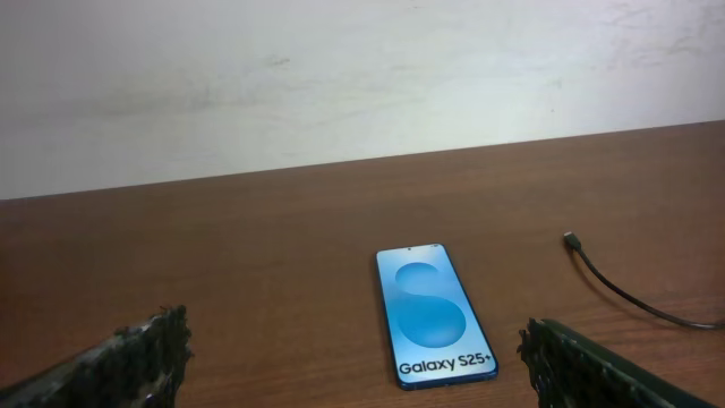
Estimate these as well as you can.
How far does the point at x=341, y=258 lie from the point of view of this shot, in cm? About 39.7cm from the camera.
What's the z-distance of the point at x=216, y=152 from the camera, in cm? About 58.0cm.
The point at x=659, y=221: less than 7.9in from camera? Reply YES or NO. NO
